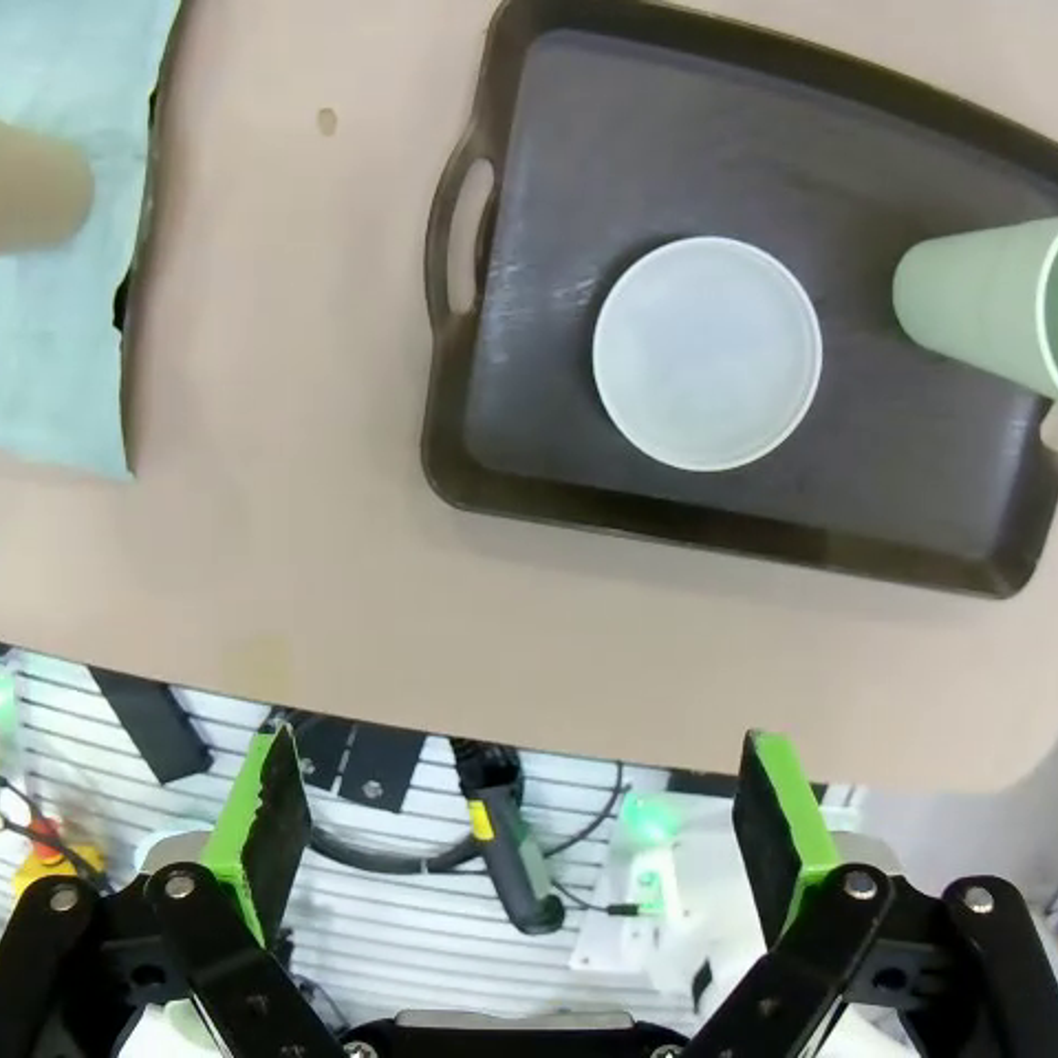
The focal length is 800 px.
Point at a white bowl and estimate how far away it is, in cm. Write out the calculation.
Position in the image: (710, 355)
Opposite edges: (707, 236), (707, 470)
Size in pixels = 470 − 236 = 234 px
Actual size ≈ 11.5 cm
Depth = focal length × actual size ÷ size in pixels = 800 × 11.5 ÷ 234 = 39.3 cm
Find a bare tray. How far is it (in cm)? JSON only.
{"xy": [545, 472], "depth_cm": 44.7}
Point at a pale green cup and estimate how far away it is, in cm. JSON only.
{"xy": [1030, 298], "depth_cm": 26.1}
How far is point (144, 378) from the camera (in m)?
0.432
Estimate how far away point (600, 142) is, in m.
0.387
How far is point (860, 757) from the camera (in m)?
0.515
